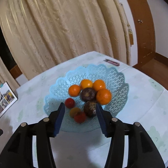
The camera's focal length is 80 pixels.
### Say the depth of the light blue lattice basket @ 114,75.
about 8.3 inches

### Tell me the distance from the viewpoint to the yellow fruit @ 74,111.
about 7.0 inches

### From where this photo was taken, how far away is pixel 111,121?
about 2.9 inches

